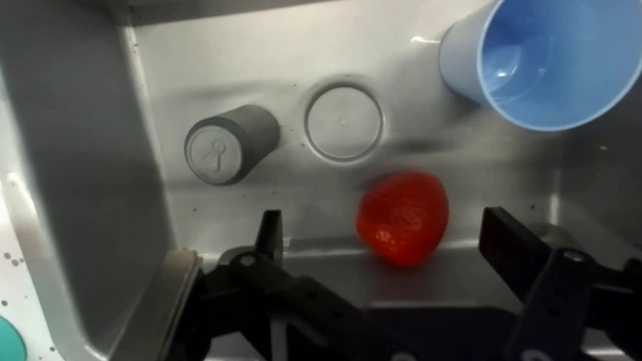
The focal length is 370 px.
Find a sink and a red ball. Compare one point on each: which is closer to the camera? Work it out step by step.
Sink: pixel (220, 216), depth ≈ 21.4 cm
Red ball: pixel (404, 218), depth ≈ 17.0 cm
Comparison: 17.0 < 21.4
Closer: red ball
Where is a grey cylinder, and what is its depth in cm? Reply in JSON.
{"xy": [230, 146], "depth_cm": 14.3}
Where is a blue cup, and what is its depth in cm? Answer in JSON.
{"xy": [546, 65], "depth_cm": 14.9}
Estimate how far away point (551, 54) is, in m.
0.15
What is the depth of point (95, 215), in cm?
16.7
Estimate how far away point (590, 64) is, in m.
0.12
